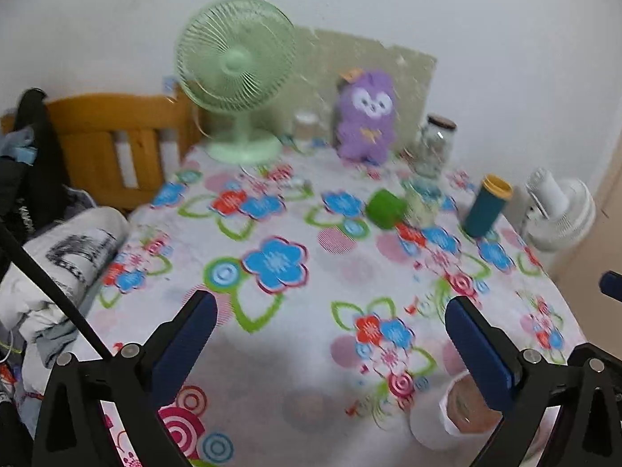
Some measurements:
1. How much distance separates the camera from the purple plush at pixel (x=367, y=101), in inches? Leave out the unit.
22.5
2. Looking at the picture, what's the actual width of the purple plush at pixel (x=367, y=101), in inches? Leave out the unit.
4.9
